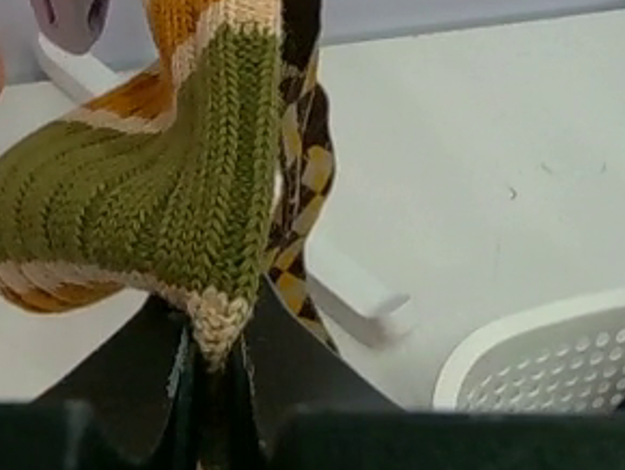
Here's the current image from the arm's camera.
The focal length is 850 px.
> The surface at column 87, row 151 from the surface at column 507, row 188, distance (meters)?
0.515 meters or so.
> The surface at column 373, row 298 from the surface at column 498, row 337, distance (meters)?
0.110 meters or so.
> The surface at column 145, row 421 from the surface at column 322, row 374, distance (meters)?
0.022 meters or so.
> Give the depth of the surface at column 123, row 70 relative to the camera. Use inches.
Somewhere near 26.2 inches.
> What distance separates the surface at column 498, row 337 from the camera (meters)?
About 0.400 meters from the camera.
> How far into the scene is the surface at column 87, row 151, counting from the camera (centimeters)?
Around 12.7 centimeters.
